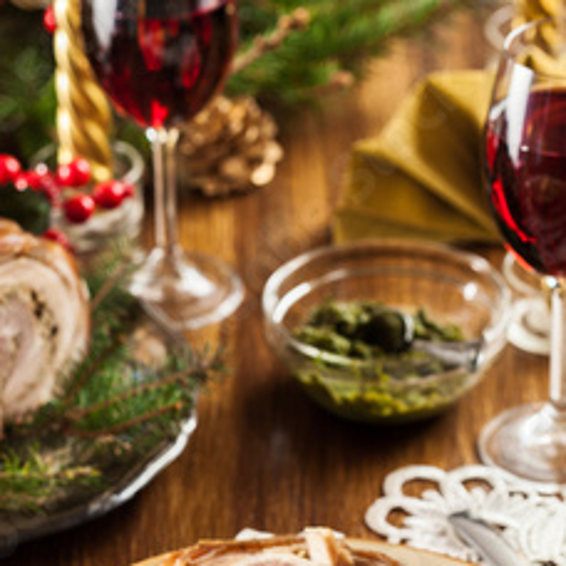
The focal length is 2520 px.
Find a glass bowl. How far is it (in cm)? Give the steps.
Location: (403, 294)
Endpoints: (266, 326), (507, 326)
Size in pixels = 507 - 266 = 241 px
Real size ≈ 10.5 cm
Depth = focal length × real size / size in pixels = 2520 × 10.5 / 241 = 109.8 cm
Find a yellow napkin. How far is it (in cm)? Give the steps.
Location: (423, 167)
Endpoints: (358, 239), (487, 73)
Size in pixels = √((487 - 358)² + (239 - 73)²) = 210 px
Real size ≈ 9.9 cm
Depth = focal length × real size / size in pixels = 2520 × 9.9 / 210 = 118.8 cm
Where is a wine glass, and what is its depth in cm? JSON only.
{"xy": [162, 58], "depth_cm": 106.7}
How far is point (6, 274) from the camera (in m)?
1.01
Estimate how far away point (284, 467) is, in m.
1.05
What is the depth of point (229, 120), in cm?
123.4
